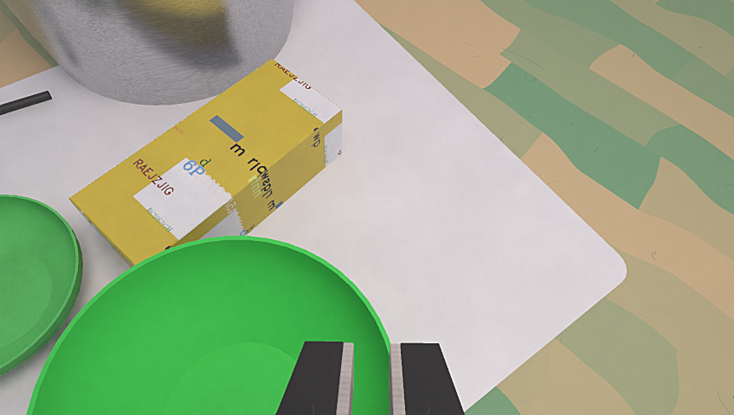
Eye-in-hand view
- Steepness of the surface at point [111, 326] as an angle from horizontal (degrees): 68
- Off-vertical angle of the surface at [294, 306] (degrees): 39
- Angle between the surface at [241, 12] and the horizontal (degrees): 83
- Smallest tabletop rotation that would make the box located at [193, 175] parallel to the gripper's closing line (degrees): 50
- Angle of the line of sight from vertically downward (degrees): 31
